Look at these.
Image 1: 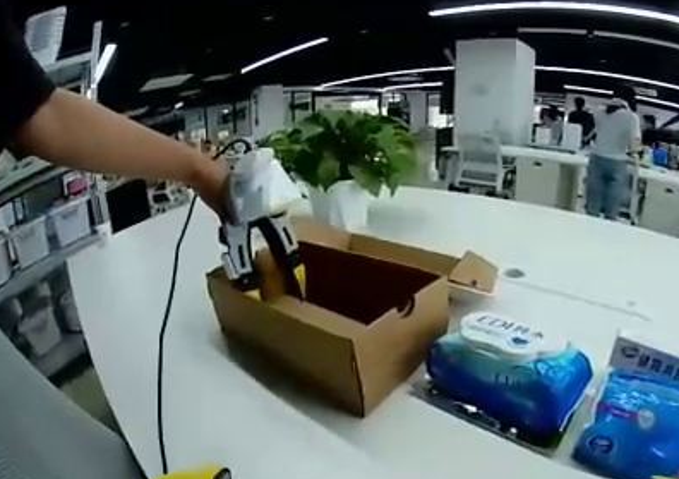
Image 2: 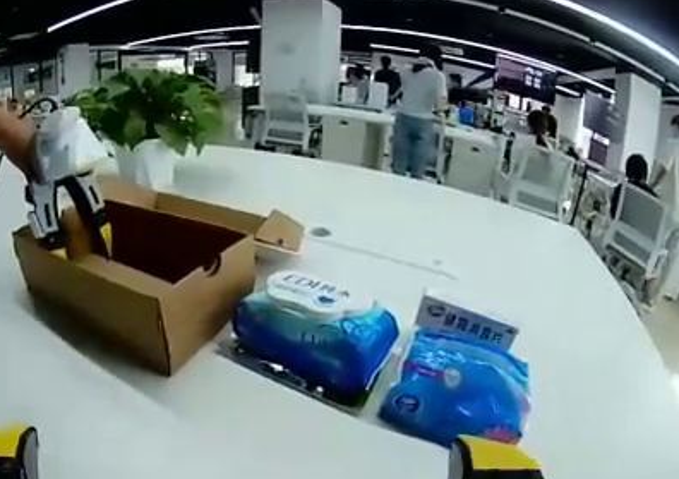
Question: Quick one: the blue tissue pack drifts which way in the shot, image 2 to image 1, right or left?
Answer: Right

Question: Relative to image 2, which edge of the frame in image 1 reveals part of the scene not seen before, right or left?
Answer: Left

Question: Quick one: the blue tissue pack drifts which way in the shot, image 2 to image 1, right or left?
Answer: Right

